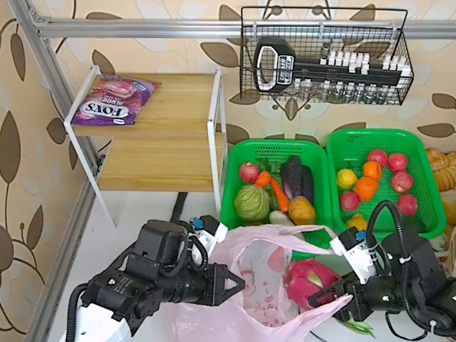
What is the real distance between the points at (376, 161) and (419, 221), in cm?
21.3
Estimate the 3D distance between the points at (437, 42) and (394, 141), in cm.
27.9
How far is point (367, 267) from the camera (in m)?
0.69
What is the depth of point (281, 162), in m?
1.17
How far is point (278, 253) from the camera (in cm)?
84.1
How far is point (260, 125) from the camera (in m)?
1.16
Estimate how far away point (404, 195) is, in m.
1.09
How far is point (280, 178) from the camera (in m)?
1.15
